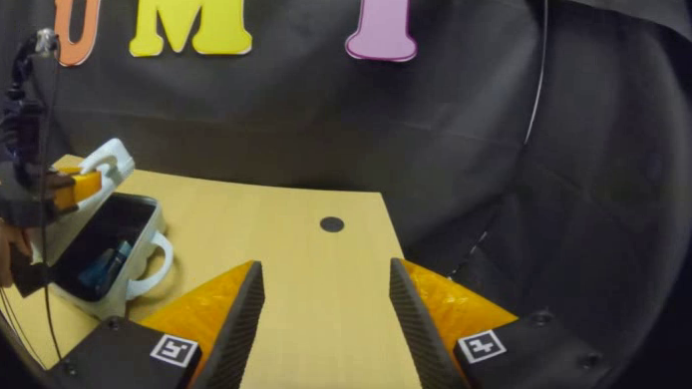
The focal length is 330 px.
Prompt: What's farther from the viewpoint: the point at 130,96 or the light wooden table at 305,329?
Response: The point at 130,96.

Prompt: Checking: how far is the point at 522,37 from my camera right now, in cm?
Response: 73.7cm.

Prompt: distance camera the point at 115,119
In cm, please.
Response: 70.6cm.

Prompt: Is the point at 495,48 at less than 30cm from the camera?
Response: No.

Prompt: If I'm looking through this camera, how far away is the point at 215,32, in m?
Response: 0.646m.

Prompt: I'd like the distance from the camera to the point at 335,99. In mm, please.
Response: 770mm.

